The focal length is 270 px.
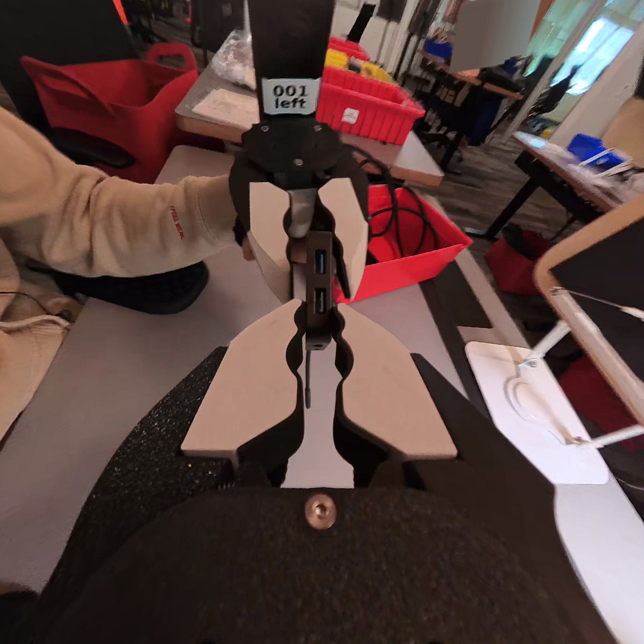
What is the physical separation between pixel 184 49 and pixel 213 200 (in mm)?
997

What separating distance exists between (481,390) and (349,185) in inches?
15.80

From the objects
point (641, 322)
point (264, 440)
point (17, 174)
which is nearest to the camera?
point (264, 440)

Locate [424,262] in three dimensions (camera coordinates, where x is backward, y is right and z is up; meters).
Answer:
(-0.480, 0.183, 0.106)

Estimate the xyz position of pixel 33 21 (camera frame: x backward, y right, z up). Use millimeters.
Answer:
(-688, -735, 766)

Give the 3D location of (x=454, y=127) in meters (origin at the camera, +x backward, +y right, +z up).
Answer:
(-3.103, 1.524, 2.236)

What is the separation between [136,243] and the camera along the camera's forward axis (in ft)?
1.08

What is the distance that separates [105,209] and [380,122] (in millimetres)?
835

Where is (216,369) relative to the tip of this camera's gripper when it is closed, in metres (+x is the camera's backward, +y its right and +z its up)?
(0.059, -0.032, -0.023)

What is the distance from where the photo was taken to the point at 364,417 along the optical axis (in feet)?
0.23

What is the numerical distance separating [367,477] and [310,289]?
0.27 metres

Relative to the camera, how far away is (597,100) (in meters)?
3.53

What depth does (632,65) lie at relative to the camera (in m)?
3.26

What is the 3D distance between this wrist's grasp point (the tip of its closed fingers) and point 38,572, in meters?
0.32

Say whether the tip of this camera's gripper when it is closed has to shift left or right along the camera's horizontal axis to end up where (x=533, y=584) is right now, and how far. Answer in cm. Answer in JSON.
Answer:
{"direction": "right", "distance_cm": 3.4}

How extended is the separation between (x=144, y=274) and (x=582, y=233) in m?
0.60

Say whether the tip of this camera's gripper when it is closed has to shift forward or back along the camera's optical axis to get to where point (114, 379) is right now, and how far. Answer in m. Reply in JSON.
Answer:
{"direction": "forward", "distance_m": 0.174}

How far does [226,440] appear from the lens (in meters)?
0.07

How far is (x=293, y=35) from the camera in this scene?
15.0 centimetres

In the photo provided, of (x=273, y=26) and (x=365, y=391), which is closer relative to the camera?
(x=365, y=391)

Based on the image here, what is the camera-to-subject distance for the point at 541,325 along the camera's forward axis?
1752mm

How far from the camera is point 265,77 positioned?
172 mm

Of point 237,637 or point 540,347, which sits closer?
point 237,637

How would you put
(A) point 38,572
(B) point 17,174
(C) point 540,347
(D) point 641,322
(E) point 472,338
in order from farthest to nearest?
1. (E) point 472,338
2. (C) point 540,347
3. (D) point 641,322
4. (B) point 17,174
5. (A) point 38,572

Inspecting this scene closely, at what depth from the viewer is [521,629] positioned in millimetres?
38

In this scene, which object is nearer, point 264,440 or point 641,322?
point 264,440

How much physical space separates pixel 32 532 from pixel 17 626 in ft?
0.20
